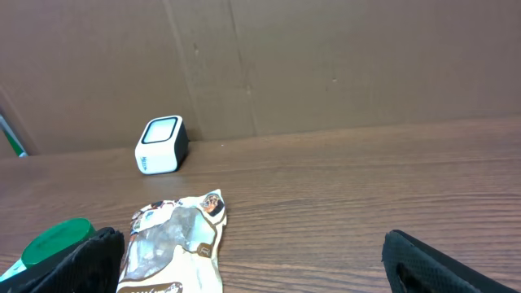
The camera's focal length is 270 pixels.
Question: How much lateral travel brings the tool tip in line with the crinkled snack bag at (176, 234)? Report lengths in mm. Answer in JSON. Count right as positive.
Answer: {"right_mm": -108}

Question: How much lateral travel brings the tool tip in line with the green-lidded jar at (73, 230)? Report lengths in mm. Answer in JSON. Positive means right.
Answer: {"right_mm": -208}

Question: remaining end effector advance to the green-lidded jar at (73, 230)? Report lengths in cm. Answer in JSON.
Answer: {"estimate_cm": 15.4}

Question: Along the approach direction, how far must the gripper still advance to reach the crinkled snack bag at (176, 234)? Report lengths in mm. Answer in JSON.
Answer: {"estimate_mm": 190}

